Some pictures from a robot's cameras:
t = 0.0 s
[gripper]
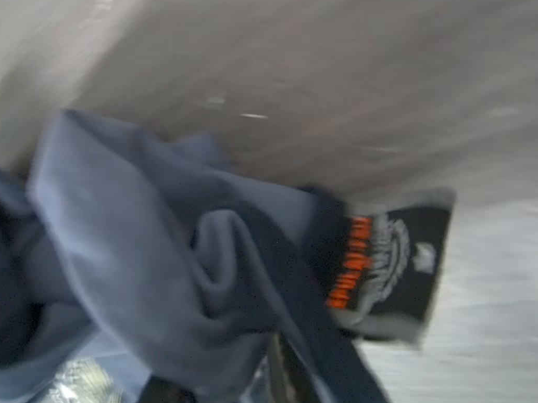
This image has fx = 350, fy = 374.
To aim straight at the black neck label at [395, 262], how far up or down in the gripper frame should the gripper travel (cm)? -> It's 0.6 cm up.
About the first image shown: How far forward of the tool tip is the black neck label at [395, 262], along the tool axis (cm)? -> About 2.3 cm, forward only.
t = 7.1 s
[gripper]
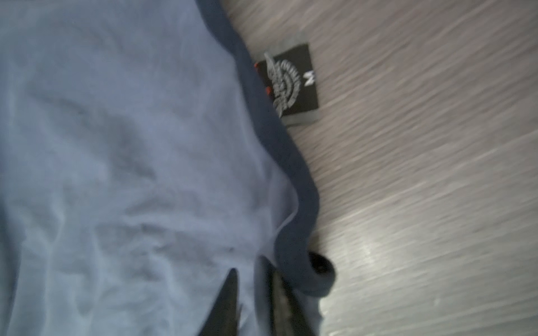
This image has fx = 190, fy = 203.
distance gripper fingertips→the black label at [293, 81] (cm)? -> My estimate: 9.8 cm.
